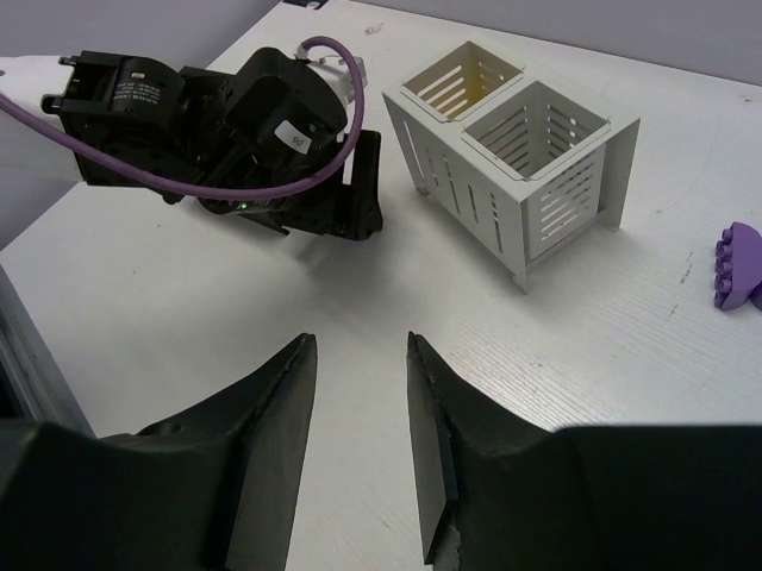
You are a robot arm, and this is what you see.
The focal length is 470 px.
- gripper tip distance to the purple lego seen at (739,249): 349 millimetres
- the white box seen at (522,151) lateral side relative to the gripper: right
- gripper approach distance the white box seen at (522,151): 285 millimetres
